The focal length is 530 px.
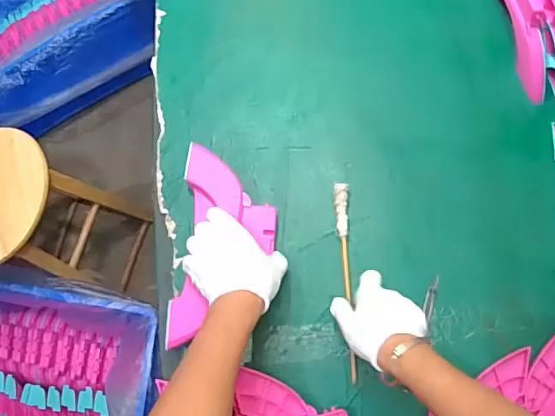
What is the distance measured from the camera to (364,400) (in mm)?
578

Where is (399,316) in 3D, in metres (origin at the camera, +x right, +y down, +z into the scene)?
(0.126, 0.109, 0.526)

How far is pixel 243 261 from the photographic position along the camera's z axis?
55.2cm

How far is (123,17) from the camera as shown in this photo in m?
1.298

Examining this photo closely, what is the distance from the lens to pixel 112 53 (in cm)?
136.9

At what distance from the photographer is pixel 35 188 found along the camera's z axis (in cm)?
91.5

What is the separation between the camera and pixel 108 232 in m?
1.502

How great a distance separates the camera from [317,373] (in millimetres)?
584

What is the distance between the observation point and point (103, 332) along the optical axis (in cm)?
132.8

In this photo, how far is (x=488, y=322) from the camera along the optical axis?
1.935 feet
